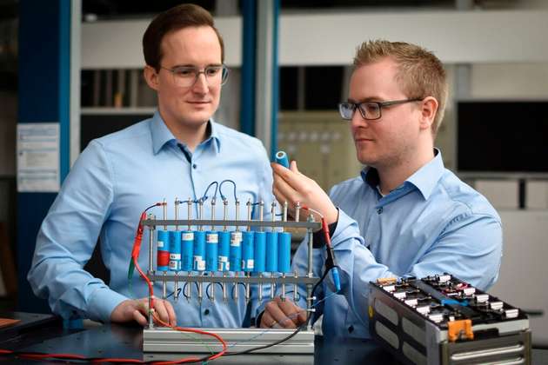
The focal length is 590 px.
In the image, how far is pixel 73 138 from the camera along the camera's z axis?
241cm

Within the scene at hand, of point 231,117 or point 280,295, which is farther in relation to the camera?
point 231,117

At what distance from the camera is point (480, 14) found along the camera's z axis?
4.61m

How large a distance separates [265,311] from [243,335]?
0.20 m

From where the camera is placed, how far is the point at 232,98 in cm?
534

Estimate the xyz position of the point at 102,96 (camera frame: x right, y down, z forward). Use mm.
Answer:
(-1569, -791, 5402)

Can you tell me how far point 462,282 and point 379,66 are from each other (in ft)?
2.07

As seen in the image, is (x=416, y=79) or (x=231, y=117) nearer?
(x=416, y=79)

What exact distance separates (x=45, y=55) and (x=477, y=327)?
6.48 feet

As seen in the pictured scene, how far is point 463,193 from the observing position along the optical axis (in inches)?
60.1

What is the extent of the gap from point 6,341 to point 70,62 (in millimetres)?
1371

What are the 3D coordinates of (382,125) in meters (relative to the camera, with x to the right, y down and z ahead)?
(0.28, -0.15, 1.52)

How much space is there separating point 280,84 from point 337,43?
4.35ft

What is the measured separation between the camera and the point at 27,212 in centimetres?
243

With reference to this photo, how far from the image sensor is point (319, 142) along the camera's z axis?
16.6 feet

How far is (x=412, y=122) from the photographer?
5.09ft

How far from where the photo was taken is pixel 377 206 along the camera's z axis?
1608 millimetres

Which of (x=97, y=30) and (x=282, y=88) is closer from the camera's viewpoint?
(x=97, y=30)

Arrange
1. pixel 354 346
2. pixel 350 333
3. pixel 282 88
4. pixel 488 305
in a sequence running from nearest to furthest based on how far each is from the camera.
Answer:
pixel 488 305 → pixel 354 346 → pixel 350 333 → pixel 282 88

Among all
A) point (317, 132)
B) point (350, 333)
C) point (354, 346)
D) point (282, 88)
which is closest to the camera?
point (354, 346)

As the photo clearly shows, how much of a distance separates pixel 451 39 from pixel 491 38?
0.97 ft

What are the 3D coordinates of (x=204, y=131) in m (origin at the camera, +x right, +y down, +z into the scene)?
(-0.21, -0.15, 1.79)

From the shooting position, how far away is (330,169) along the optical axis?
5.05 meters
